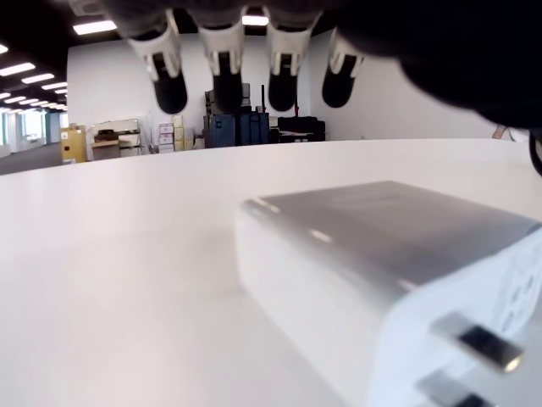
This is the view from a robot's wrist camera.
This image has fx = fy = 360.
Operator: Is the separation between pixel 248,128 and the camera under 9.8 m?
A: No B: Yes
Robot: B: Yes
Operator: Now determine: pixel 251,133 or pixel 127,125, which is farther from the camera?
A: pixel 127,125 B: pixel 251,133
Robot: A: pixel 127,125
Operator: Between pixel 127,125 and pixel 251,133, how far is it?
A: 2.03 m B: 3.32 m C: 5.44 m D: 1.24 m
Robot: A: 2.03 m
